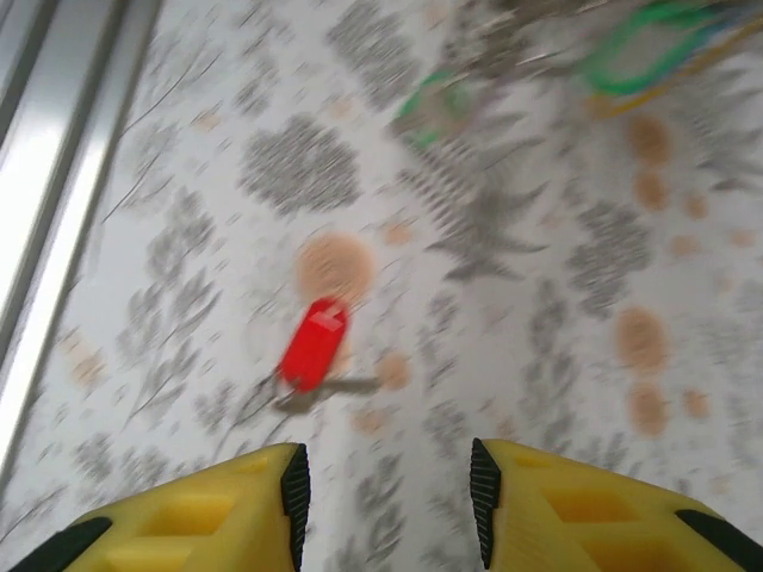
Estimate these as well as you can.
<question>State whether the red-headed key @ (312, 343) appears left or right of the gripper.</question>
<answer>My answer: left.</answer>
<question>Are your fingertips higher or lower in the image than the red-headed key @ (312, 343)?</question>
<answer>The fingertips are lower in the image.</answer>
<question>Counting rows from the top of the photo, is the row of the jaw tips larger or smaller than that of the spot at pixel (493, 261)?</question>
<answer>The row number is larger for the jaw tips.</answer>
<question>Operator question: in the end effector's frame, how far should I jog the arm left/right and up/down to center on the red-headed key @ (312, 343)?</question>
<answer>It's 3.5 centimetres to the left and 4.8 centimetres down.</answer>
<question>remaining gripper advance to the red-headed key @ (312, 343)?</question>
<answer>That'd be 12.1 centimetres.</answer>
